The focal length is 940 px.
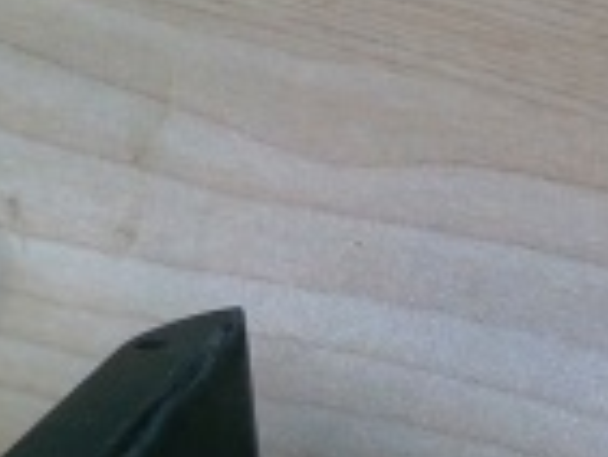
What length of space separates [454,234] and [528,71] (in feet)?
0.097

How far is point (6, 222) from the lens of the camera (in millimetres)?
134

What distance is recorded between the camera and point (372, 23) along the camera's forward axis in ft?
0.466

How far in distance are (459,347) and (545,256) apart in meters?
0.016

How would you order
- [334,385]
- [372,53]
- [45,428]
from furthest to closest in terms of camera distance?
[372,53] → [334,385] → [45,428]

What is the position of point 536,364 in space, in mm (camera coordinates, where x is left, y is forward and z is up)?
(-27, 107, -16)

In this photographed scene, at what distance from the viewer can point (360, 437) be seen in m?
0.107

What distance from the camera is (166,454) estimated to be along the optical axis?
0.072 meters

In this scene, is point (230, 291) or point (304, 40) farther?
point (304, 40)

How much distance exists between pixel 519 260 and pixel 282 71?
0.046 meters

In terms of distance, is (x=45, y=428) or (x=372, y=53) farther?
(x=372, y=53)

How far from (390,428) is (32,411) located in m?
0.041

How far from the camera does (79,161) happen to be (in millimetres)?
137

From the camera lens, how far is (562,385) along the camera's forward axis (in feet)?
0.344

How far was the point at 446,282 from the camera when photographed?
116mm

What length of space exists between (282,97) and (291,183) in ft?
0.050

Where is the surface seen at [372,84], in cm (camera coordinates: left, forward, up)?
(-1.0, 13.6, 2.0)

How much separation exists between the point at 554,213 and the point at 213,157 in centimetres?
4.7

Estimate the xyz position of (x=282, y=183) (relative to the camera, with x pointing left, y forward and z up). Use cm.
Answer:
(0.2, 12.9, 0.6)

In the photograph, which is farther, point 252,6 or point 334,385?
point 252,6

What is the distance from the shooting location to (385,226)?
0.400ft

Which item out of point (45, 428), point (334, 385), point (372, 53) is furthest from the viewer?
point (372, 53)

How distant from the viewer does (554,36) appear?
135mm
